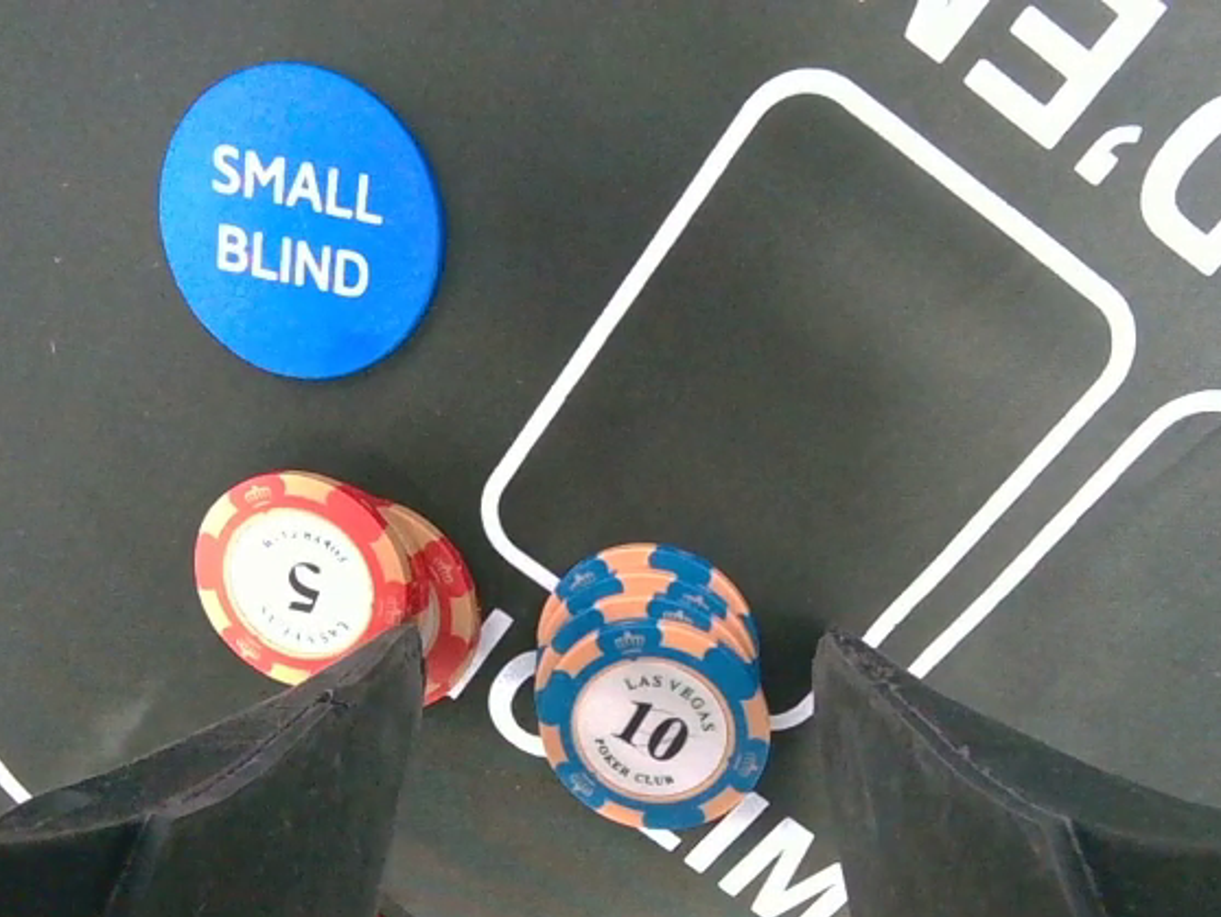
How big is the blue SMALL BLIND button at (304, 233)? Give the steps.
Physical span ≈ 4.9 cm
Edge pixels: (250, 69), (351, 372)
Span in pixels = √((351 - 250)² + (372 - 69)²) = 319 px
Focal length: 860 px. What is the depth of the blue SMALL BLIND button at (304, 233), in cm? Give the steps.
Distance from the camera = focal length · physical span / span in pixels = 860 · 4.9 / 319 = 13.2 cm
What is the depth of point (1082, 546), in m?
0.14
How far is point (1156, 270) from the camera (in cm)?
12.6
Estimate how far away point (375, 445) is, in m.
0.15
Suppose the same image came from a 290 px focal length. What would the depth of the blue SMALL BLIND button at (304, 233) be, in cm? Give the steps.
Distance from the camera = focal length · physical span / span in pixels = 290 · 4.9 / 319 = 4.5 cm
